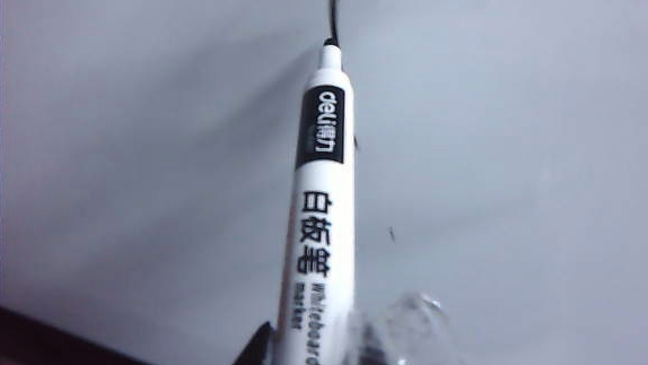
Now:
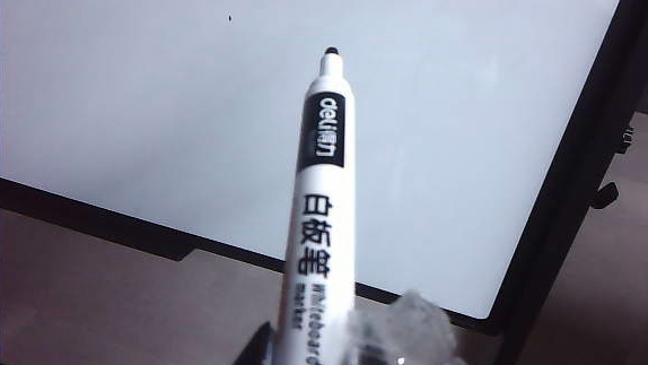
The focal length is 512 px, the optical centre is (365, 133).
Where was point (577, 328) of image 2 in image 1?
out of view
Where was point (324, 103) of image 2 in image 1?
moved
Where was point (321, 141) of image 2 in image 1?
moved
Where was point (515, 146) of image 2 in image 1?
out of view
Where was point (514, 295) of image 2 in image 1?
out of view
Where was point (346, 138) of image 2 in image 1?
moved
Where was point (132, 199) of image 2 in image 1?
out of view
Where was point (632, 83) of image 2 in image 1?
out of view
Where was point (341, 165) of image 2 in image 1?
moved
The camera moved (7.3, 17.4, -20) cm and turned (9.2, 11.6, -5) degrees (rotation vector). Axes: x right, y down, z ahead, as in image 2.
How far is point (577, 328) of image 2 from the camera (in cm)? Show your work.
Match in image 1: out of view, so can't triangulate
Depth by eye ≈ 145.3 cm
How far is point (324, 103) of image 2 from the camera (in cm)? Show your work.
Match in image 1: it moved, so can't triangulate
Depth by eye ≈ 13.4 cm
